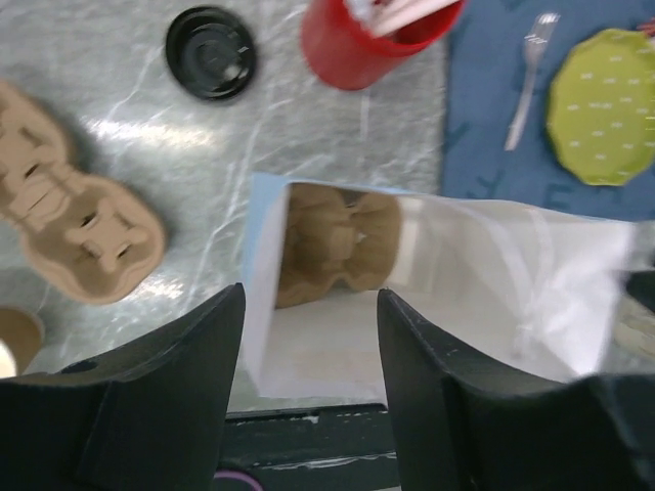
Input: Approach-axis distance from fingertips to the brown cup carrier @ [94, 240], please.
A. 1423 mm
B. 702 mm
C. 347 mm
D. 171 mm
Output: D. 171 mm
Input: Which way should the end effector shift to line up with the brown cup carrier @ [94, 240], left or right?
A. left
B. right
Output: A. left
